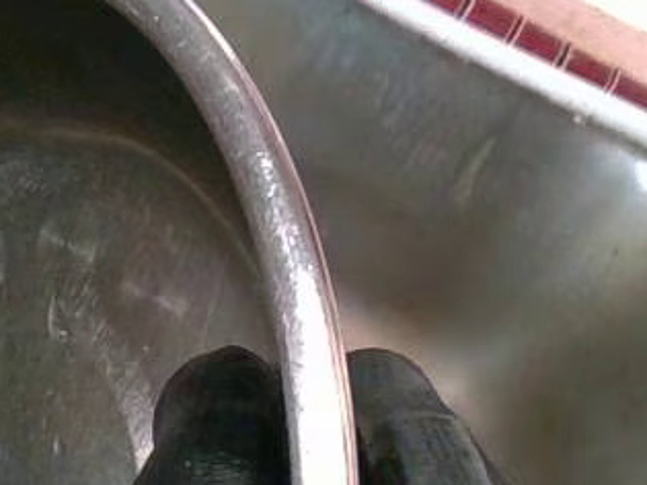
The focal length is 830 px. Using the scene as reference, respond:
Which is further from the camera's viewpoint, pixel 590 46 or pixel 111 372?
pixel 590 46

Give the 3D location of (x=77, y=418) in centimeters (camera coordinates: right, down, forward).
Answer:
(-4.4, 3.1, 14.1)

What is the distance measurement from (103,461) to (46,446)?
1.7cm

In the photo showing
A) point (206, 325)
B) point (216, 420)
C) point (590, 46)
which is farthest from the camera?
point (590, 46)

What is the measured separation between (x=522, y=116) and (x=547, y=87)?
1.5cm

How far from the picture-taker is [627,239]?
1.009 feet

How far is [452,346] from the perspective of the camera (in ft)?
1.153

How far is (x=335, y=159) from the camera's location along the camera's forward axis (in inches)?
13.34

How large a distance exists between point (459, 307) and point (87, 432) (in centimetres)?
23.1

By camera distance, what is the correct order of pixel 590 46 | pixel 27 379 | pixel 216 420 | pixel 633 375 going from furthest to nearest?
pixel 590 46 > pixel 633 375 > pixel 27 379 > pixel 216 420

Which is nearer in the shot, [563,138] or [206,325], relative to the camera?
[206,325]

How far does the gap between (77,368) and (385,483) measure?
0.090 m

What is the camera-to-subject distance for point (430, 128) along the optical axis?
32.1cm

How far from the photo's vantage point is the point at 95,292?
0.144 m

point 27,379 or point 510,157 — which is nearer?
point 27,379

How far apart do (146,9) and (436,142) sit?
0.788 feet

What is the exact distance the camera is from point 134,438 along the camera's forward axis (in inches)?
5.18

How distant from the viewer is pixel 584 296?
31.8 cm

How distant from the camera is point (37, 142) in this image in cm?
15.3

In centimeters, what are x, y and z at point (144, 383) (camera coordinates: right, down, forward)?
(-3.0, 2.3, 13.3)

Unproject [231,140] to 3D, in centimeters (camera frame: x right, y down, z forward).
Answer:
(-0.9, -1.0, 7.9)

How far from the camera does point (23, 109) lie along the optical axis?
14.8 cm

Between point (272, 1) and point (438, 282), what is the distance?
0.130 metres
